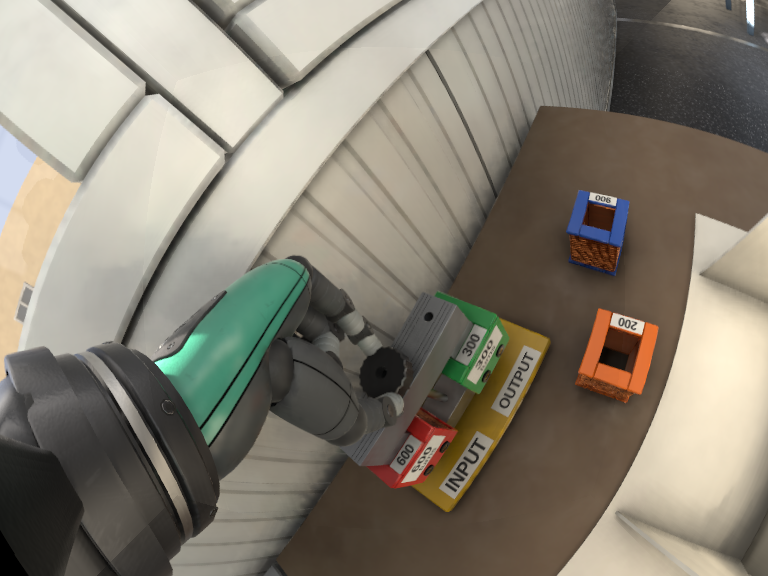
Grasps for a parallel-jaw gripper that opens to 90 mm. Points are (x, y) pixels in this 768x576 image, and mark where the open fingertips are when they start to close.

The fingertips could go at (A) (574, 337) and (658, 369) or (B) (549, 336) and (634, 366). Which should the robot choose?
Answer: A

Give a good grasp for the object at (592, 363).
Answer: [[576, 346], [653, 371]]

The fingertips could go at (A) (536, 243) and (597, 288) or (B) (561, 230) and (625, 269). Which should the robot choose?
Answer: B

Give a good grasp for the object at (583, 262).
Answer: [[565, 225], [632, 243]]

